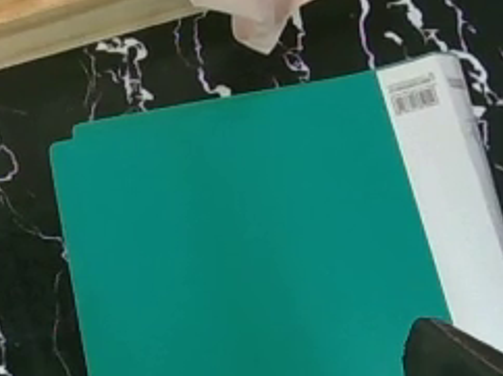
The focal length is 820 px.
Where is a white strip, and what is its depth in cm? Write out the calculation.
Pixel: (462, 204)
Edge pixels: (425, 230), (498, 207)
Span in the image = √((498 − 425)² + (230 − 207)²) = 77 px
Real span ≈ 4.4 cm
Depth = focal length × real span ÷ span in the image = 820 × 4.4 ÷ 77 = 46.9 cm
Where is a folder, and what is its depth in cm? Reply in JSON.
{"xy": [244, 372], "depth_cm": 45.0}
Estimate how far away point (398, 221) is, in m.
0.464
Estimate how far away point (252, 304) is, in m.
0.459
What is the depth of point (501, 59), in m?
0.491
